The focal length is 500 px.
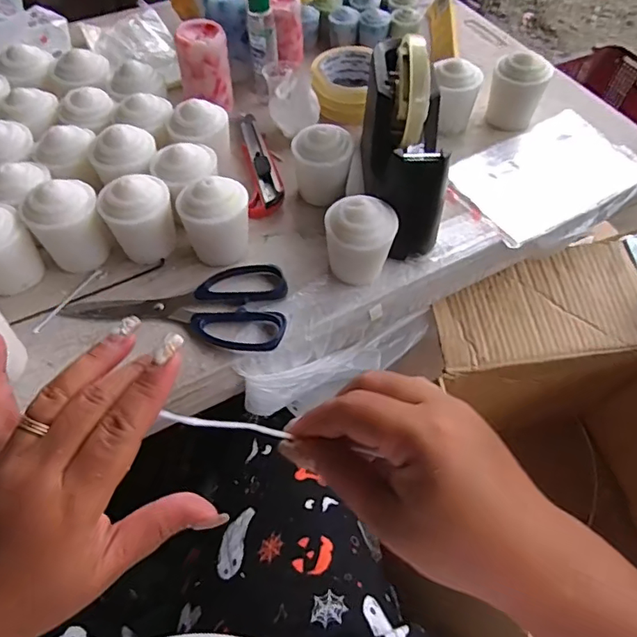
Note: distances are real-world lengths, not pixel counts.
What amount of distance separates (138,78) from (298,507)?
44.3cm

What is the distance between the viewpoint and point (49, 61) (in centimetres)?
53.8

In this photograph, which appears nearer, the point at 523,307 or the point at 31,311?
the point at 31,311

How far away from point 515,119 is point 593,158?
0.296 feet

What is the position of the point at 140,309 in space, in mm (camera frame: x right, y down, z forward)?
(-147, -8, 416)

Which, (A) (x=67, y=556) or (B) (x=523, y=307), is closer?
(A) (x=67, y=556)

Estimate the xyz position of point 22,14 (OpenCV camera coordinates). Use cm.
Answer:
(-34.3, -35.2, 58.3)

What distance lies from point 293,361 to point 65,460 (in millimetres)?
230

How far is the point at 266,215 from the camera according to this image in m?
0.485

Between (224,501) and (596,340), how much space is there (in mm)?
417

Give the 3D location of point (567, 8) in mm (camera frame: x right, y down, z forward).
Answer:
(1139, -1415, 2296)

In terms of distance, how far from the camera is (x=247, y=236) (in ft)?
1.494

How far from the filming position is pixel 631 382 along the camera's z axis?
1.964 ft

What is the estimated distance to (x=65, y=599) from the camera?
214mm

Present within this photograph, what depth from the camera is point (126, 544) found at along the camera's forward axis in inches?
8.85

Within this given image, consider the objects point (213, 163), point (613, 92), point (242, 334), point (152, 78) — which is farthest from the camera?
point (613, 92)

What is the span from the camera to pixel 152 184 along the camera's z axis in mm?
414

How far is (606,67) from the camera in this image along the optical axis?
153.9cm

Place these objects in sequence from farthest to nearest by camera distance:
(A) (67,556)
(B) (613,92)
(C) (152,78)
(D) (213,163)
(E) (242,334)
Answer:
(B) (613,92) > (C) (152,78) > (D) (213,163) > (E) (242,334) > (A) (67,556)

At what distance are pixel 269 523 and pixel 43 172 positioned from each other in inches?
14.39

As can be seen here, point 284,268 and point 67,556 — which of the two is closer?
point 67,556

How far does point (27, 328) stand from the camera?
0.407 m

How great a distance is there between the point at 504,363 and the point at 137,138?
1.369 feet
